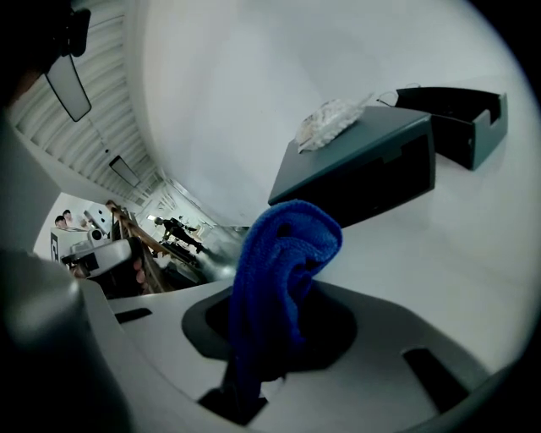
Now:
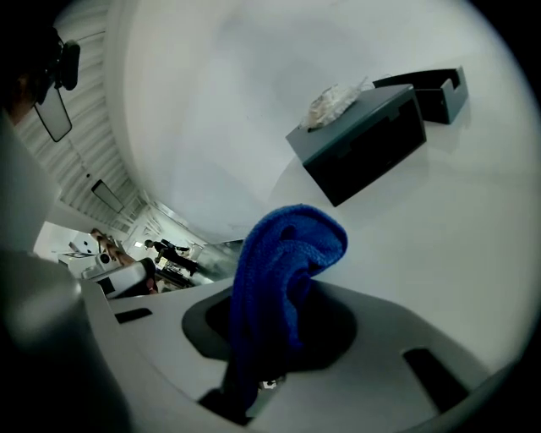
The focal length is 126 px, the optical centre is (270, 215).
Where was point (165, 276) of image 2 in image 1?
[172, 250]
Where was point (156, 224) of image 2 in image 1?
[171, 200]
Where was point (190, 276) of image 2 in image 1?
[197, 254]
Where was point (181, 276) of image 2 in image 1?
[188, 253]
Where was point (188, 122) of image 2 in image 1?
[205, 110]
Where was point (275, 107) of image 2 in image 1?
[291, 104]
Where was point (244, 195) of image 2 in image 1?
[254, 187]
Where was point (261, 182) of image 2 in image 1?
[271, 177]
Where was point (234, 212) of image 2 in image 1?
[244, 201]
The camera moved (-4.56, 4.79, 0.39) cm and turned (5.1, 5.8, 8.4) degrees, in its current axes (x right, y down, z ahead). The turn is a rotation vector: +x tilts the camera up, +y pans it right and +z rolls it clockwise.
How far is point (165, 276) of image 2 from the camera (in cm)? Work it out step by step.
Match in image 1: (172, 250)
Lens distortion: too large to triangulate
Depth by eye ≈ 236.0 cm
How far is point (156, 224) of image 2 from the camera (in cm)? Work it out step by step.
Match in image 1: (171, 200)
Lens distortion: too large to triangulate
Depth by eye ≈ 323.2 cm
